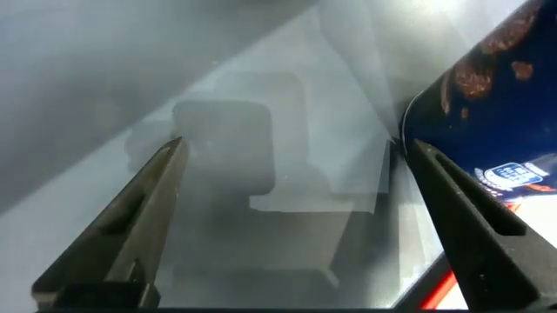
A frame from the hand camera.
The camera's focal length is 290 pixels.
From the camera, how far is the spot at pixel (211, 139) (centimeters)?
13.7
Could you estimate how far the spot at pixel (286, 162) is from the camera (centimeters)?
13.8
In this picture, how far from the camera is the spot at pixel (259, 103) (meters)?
0.145
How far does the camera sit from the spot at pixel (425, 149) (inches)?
4.6
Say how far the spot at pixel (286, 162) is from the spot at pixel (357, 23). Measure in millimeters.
90
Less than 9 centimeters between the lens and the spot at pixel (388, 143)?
No.
